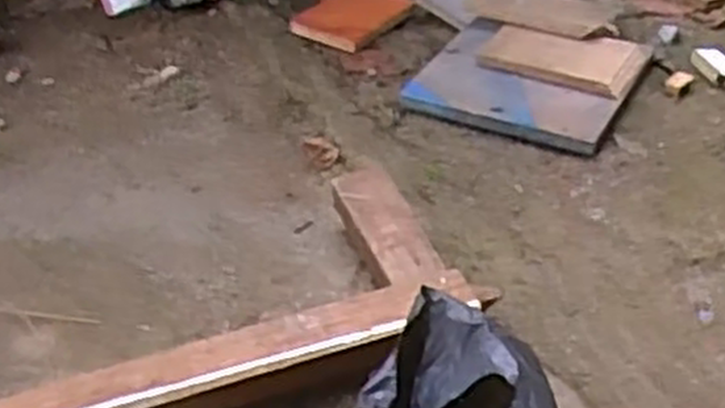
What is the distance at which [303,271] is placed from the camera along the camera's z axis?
1.033m

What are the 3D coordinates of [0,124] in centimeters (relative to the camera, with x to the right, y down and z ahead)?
(-49.3, -10.8, 130.3)

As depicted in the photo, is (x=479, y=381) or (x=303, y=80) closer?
(x=479, y=381)

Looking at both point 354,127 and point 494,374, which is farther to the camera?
point 354,127

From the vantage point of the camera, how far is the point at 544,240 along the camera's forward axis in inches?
40.50

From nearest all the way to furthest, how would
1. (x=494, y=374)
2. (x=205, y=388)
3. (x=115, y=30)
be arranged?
1. (x=494, y=374)
2. (x=205, y=388)
3. (x=115, y=30)

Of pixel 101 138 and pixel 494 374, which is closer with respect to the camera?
pixel 494 374

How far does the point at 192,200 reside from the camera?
45.01 inches

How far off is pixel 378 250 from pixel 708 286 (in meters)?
0.322

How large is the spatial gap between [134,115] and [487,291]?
593 millimetres

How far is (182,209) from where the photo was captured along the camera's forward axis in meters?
1.133

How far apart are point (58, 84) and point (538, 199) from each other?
2.327 ft

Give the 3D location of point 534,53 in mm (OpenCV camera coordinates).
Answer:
(214, -188, 1227)

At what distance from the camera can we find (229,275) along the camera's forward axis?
1.037m

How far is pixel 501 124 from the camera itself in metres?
1.168

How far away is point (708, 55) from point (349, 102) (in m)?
0.461

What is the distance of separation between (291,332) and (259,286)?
16.5 cm

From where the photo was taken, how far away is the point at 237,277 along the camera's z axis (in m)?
1.035

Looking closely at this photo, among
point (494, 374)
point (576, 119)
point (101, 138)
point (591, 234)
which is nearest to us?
point (494, 374)

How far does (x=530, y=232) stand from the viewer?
1038mm

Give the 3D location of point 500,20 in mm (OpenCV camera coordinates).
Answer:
(181, -241, 1292)

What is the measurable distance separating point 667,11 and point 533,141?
356 mm

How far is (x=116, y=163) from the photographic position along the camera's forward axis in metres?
1.217
